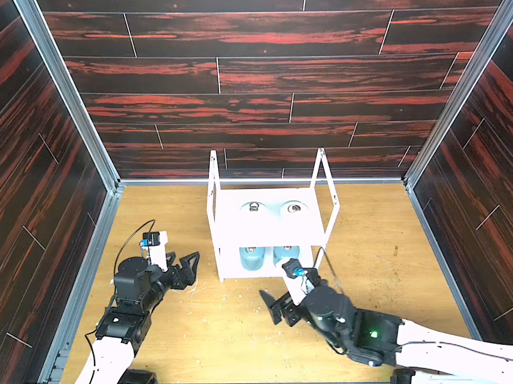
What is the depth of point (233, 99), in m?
0.970
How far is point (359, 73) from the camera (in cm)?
90.6
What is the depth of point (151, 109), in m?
1.002
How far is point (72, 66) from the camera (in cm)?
90.2
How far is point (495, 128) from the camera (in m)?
0.836
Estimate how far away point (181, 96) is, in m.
0.962
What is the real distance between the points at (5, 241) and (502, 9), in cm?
133.1
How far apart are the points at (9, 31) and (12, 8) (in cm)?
7.4
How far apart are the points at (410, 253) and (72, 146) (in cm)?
115.3
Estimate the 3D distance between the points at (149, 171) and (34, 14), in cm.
58.8
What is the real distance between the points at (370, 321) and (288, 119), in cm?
69.8
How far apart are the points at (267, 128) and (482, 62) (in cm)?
63.1
